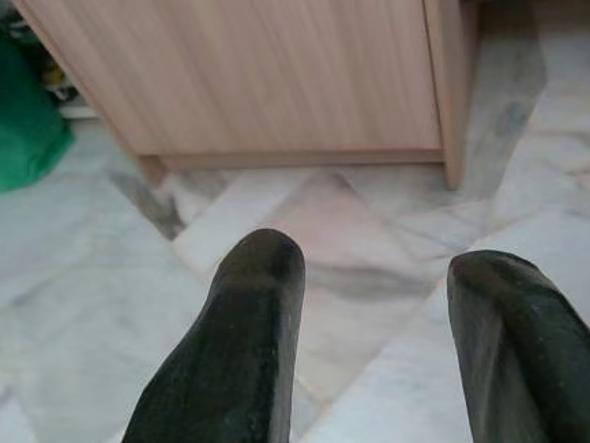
Is the camera closer to the spot at pixel (87, 322) than to the spot at pixel (86, 232)? Answer yes or no. -> Yes
Is the spot at pixel (244, 85) less than 60 centimeters out from the lens? Answer yes or no. -> No
From the camera, how far is the spot at pixel (458, 321) in centimeters? -> 10 centimeters
Estimate the true distance between the spot at pixel (348, 256) and the spot at pixel (458, 321). (in centimeters) -> 74 centimeters
Calculate the distance from the spot at pixel (90, 49) to the spot at pixel (86, 232). (in centimeters) -> 36 centimeters
